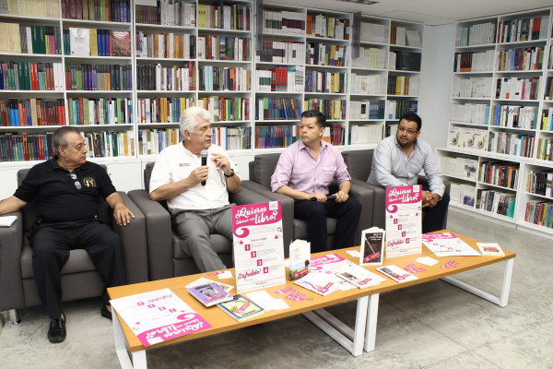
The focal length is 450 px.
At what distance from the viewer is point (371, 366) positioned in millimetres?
2252

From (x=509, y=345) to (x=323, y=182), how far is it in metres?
1.70

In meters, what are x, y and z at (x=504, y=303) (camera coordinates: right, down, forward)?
(1.48, 0.77, 2.95)

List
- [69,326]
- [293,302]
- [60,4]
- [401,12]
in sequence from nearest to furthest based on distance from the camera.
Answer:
1. [293,302]
2. [69,326]
3. [60,4]
4. [401,12]

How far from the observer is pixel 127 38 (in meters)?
4.30

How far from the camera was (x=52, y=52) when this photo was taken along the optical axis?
13.3ft

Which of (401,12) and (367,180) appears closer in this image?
(367,180)

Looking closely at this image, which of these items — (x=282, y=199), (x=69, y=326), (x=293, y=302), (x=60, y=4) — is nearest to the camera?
(x=293, y=302)

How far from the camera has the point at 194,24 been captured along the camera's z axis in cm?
456

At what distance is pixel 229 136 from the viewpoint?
197 inches

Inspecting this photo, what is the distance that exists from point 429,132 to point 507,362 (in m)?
4.37

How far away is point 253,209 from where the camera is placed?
84.1 inches

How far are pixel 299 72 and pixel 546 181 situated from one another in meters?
2.83

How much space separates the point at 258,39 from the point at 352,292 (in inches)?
134

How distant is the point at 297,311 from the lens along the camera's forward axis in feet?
6.52

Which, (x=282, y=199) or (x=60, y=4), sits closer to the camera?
(x=282, y=199)

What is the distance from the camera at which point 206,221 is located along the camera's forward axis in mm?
3031

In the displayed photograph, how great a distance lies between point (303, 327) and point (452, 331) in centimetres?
85

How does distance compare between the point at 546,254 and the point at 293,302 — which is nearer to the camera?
the point at 293,302

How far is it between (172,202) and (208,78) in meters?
2.08

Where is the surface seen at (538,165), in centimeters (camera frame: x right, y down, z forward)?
(268, -19, 463)

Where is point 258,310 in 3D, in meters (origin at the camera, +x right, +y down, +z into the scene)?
(-0.08, 0.54, 1.94)

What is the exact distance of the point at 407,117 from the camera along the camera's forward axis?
3.82 metres
